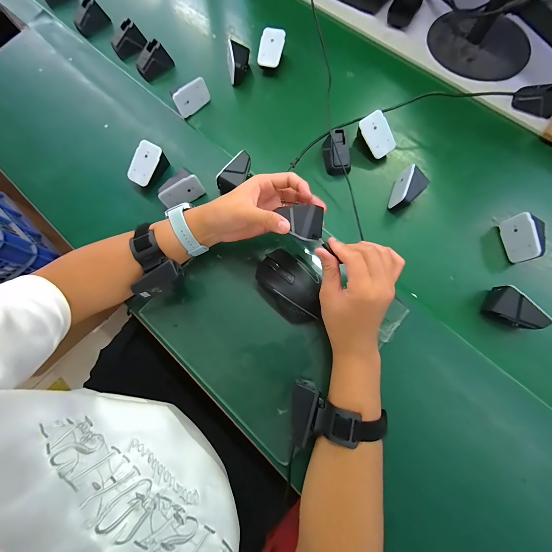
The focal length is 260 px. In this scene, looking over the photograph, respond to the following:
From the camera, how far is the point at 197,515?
0.990 ft

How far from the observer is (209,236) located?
1.200ft

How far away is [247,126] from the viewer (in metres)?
0.527

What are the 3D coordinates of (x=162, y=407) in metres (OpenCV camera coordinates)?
(-0.176, 0.204, 0.404)

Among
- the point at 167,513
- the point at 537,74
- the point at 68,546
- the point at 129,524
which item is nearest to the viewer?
the point at 68,546

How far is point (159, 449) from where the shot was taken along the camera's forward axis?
1.161 feet

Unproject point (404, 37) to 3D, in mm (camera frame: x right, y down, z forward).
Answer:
(265, -491, 537)

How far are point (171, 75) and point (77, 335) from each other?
109.4cm

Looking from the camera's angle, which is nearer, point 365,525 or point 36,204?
point 365,525

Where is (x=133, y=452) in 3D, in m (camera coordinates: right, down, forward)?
(-0.180, 0.223, 0.330)

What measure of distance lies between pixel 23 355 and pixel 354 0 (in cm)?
84.5

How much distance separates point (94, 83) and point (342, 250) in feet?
1.956

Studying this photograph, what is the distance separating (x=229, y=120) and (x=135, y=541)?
24.64 inches

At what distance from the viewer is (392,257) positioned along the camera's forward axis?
0.304 meters

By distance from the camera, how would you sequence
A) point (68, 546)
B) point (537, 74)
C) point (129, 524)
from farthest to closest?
point (537, 74) > point (129, 524) > point (68, 546)

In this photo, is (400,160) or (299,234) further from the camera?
(400,160)

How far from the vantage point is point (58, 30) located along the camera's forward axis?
57.3 cm

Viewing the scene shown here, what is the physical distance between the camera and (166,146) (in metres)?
0.480

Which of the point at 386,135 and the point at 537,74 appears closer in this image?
the point at 386,135

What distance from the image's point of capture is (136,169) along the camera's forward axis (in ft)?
1.440

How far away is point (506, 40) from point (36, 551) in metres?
0.951

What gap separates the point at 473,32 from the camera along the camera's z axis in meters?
0.492

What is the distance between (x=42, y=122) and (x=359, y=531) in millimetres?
806
